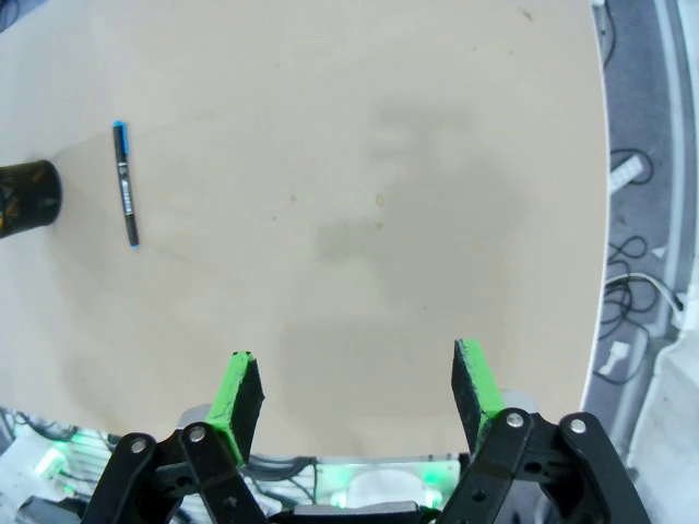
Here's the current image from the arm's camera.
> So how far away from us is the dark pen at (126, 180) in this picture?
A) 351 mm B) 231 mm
A) 351 mm
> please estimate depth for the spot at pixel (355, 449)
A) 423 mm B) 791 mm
A) 423 mm
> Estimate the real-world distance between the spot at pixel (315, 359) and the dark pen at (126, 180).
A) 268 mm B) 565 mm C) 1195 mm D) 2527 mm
A) 268 mm
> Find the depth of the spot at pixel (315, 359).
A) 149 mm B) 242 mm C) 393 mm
C) 393 mm
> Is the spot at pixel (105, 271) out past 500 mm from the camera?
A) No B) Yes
A) No
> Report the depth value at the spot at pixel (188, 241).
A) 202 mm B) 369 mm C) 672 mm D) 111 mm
B) 369 mm
